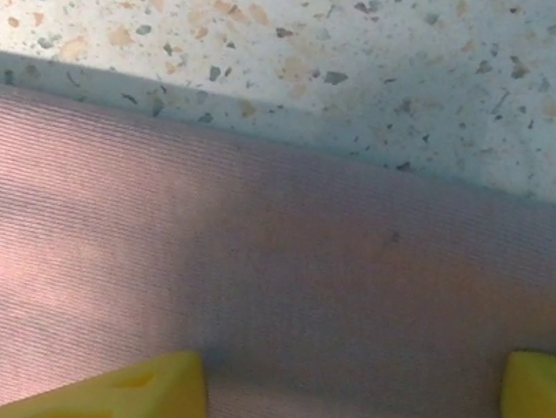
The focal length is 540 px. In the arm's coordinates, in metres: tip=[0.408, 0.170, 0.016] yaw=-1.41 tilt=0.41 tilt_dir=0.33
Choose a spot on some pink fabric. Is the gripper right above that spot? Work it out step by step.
Pink fabric: at (317, 299)
Where the gripper would land: (354, 373)
Gap right in the image ≈ -0.006 m
Gap up in the image ≈ 0.013 m
Image right, in the arm's axes = (cos(yaw), sin(yaw)) = (cos(-1.41), sin(-1.41)) = (0.160, -0.987)
Image up, in the arm's axes = (-sin(yaw), cos(yaw)) = (0.987, 0.160)
Move = gap right × image right + gap up × image up = -0.006 × (0.160, -0.987) + 0.013 × (0.987, 0.160) = (0.012, 0.008) m
New position = tip + move = (0.408, 0.170) + (0.012, 0.008) = (0.420, 0.178) m
Length of the move = √(0.012² + 0.008²) = 0.014 m
Lined up (within 0.02 m)? 0.014 < 0.02, so yes
